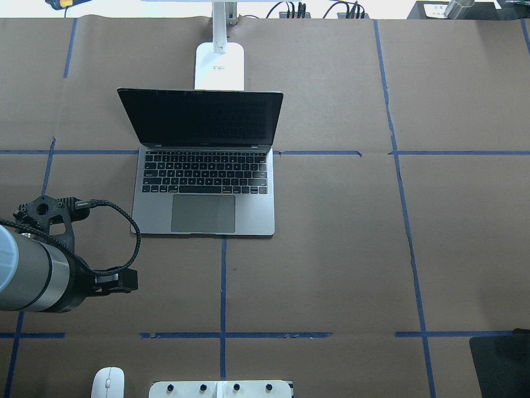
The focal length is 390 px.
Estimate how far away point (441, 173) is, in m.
0.885
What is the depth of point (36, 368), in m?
0.732
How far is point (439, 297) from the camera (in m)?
0.789
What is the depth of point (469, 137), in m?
0.918
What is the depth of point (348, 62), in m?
0.988
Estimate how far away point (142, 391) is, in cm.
71.4
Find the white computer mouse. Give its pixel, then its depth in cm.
(108, 381), 70.5 cm
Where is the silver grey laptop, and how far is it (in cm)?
(205, 163), 87.7 cm
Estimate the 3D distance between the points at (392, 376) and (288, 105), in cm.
62.7
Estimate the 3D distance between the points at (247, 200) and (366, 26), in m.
0.593
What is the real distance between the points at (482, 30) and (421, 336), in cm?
82.2
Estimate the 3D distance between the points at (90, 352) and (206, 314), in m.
0.232
